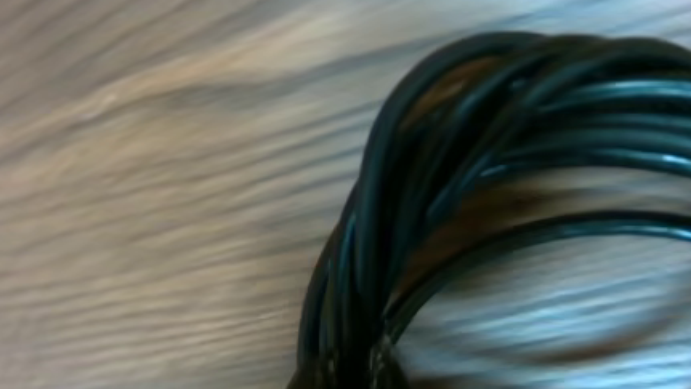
- range to the spot at column 276, row 258 (centimetres): 12.0
- the spot at column 316, row 220 depth value (centimetres): 11.6
- estimated depth of the spot at column 252, row 79 (centimetres): 11.4
- the spot at column 457, row 167 camera range (centimetres): 9.7
- distance camera to the spot at column 520, row 296 (centimetres): 11.1
- the spot at column 98, row 170 distance from lens (centimetres): 12.7
- the spot at column 254, row 196 camera distance (centimetres): 11.8
